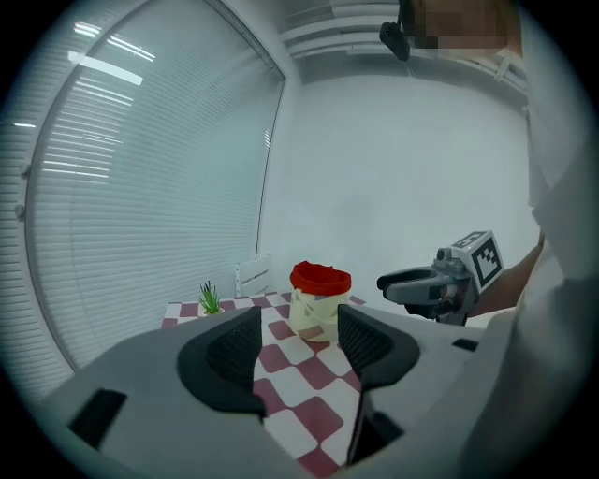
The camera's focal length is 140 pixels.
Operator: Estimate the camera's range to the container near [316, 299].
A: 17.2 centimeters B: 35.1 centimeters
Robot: B: 35.1 centimeters
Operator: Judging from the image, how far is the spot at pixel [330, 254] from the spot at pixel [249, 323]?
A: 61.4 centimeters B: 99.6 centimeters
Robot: B: 99.6 centimeters
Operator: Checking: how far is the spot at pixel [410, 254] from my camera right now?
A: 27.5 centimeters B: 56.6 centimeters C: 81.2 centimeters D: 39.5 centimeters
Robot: C: 81.2 centimeters
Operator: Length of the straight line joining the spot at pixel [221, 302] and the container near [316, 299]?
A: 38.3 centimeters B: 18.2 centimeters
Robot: A: 38.3 centimeters
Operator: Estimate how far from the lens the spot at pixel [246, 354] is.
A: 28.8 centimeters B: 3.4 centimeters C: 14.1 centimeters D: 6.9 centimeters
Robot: D: 6.9 centimeters
